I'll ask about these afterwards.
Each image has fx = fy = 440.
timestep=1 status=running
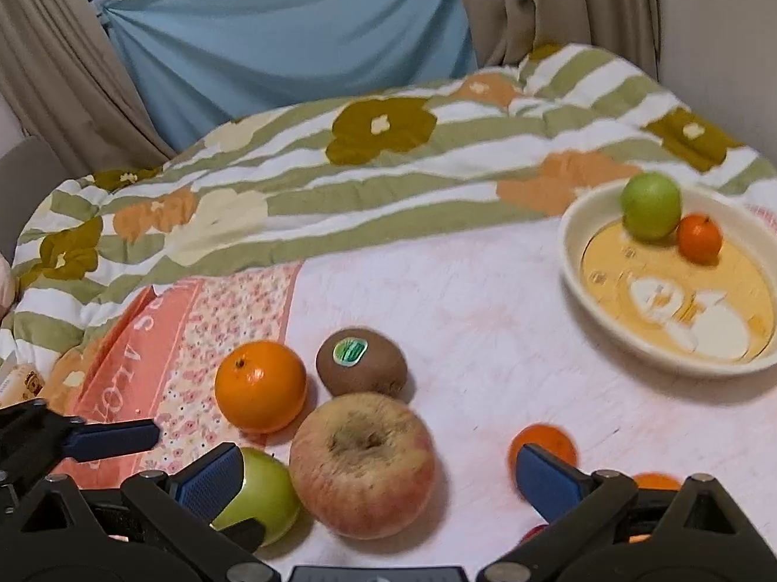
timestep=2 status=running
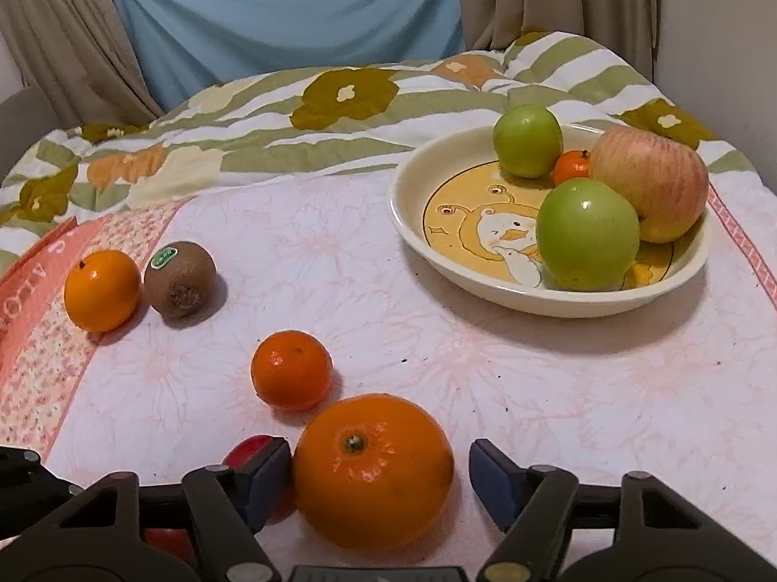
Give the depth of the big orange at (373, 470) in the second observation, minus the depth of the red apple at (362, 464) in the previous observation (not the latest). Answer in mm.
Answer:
-64 mm
